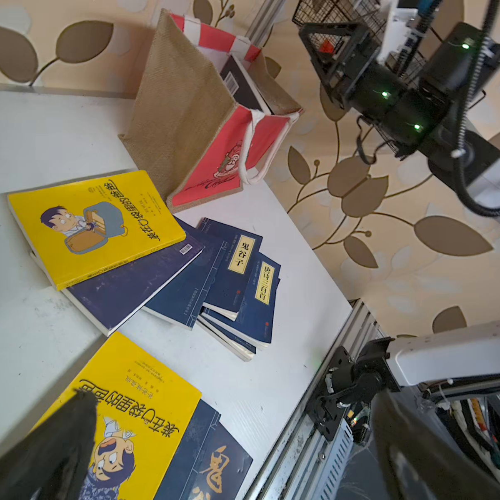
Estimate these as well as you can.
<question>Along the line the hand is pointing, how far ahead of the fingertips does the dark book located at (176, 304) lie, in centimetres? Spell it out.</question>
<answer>Twenty-eight centimetres.</answer>
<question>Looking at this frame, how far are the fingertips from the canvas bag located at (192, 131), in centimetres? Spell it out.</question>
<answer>Forty-five centimetres.</answer>
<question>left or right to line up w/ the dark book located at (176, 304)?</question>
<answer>Left.</answer>
